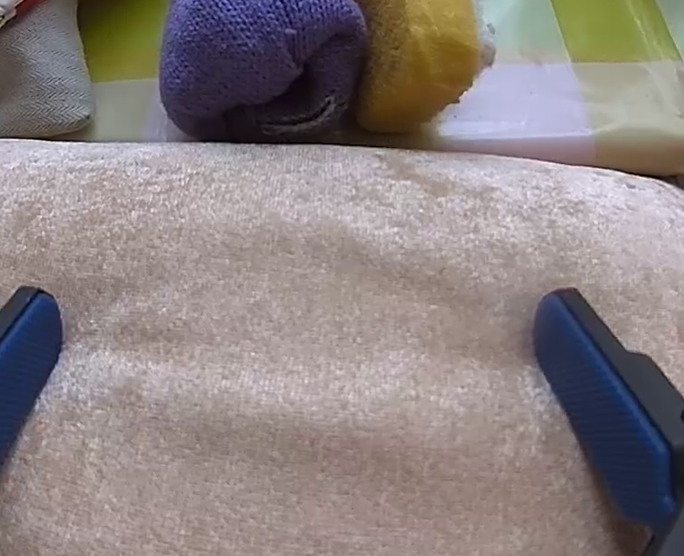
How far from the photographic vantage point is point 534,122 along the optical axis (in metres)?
0.190

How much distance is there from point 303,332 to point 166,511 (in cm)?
4.5

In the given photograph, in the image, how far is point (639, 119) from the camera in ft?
0.615

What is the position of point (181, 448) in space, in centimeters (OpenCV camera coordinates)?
(-2.8, 3.2, 9.6)

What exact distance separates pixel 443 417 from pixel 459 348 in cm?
1.6

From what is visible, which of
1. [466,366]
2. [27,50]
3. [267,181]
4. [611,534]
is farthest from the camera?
[27,50]

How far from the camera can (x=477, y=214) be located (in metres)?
0.132

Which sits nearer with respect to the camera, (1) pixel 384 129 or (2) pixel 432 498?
(2) pixel 432 498

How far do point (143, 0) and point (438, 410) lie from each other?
0.221m

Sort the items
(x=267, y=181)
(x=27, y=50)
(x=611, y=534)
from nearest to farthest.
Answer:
1. (x=611, y=534)
2. (x=267, y=181)
3. (x=27, y=50)

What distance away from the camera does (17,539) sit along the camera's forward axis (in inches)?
3.16

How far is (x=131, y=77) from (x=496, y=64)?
149mm

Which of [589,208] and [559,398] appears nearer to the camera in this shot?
[559,398]

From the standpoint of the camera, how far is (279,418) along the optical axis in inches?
3.93

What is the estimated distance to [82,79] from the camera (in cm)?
19.3

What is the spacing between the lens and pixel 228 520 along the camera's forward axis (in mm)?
90

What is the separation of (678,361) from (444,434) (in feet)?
0.190

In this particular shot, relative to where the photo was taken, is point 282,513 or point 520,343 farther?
point 520,343

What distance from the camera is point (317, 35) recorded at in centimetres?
14.7

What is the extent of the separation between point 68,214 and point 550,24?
195 mm

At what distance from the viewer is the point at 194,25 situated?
145 mm

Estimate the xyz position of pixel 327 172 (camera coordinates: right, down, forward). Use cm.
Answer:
(-0.4, -2.7, 13.9)

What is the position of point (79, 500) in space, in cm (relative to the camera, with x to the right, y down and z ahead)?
(-4.5, 4.3, 8.8)
